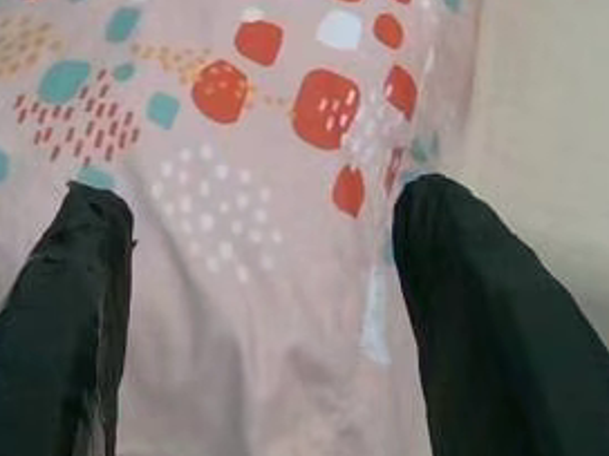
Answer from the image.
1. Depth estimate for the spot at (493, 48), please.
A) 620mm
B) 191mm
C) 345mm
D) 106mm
A)
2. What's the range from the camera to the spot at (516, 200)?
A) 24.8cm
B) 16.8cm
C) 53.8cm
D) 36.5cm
C)
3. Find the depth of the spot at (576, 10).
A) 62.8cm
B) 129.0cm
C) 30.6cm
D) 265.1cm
A)
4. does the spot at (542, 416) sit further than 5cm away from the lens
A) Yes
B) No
A)
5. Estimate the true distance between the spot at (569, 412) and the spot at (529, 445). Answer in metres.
0.004m
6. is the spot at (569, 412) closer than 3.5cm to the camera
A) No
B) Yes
A)
